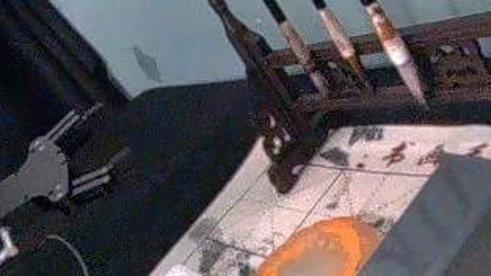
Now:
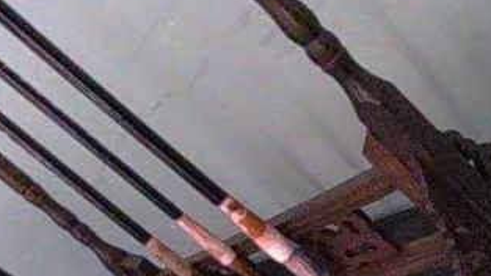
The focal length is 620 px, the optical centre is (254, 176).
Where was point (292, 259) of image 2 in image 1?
[406, 65]
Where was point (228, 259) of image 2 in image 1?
[348, 53]
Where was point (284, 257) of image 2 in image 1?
[401, 62]
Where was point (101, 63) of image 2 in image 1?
out of view
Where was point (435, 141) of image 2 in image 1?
out of view
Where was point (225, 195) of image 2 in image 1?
out of view
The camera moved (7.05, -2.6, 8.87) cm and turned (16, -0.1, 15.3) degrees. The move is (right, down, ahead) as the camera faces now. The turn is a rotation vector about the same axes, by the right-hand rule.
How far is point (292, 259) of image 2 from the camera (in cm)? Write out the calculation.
Same point in image 1: (406, 65)
Lens distortion: small
Corrected for the turn = (406, 65) rotated by (-16, 0.1, -15.3) degrees = (393, 202)
Shift in x = 393 - 292 = 101 px
Pixels from centre = 393 - 254 = 139 px
Depth = (focal length * move right - pixels from centre * move ahead) / shift = (620 * 7.05 - 139 * 8.87) / 101 = (4371 - 1232.93) / 101 = 3138.07 / 101 = 31.1 cm
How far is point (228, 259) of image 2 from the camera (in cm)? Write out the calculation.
Same point in image 1: (348, 53)
Lens distortion: small
Corrected for the turn = (348, 53) rotated by (-16, 0.1, -15.3) degrees = (335, 206)
Shift in x = 335 - 228 = 107 px
Pixels from centre = 335 - 254 = 81 px
Depth = (focal length * move right - pixels from centre * move ahead) / shift = (620 * 7.05 - 81 * 8.87) / 107 = (4371 - 718.47) / 107 = 3652.53 / 107 = 34.1 cm
